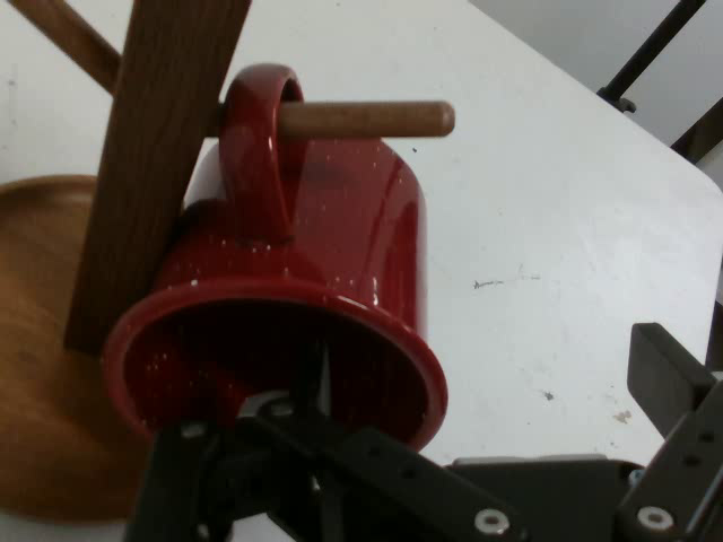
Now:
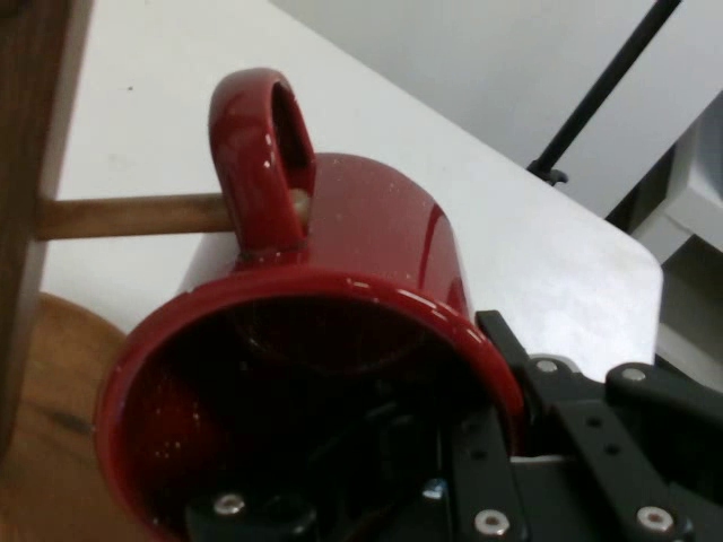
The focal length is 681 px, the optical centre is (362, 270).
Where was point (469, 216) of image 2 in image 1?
[538, 141]
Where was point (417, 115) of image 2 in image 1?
[492, 35]
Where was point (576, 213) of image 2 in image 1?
[644, 144]
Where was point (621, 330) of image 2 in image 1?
[680, 262]
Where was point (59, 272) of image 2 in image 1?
hidden
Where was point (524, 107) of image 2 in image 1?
[592, 31]
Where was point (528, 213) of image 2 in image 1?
[596, 142]
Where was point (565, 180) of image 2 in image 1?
[633, 109]
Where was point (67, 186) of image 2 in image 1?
hidden
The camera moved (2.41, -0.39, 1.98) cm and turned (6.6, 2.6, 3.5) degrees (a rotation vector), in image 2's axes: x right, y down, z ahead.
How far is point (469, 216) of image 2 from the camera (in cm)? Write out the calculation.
Same point in image 1: (538, 141)
Lens distortion: small
Corrected for the turn = (538, 141) rotated by (-6.6, -2.6, -3.5) degrees = (497, 212)
Disparity in x = 497 - 469 = 28 px
Pixels from centre = 497 - 362 = 135 px
Depth = (focal length * move right - pixels from centre * move ahead) / disparity = (681 * 2.41 - 135 * 1.98) / 28 = (1641.21 - 267.3) / 28 = 1373.91 / 28 = 49.1 cm
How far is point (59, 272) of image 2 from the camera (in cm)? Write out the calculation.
Same point in image 1: hidden, so can't triangulate
Depth ~ 32.3 cm
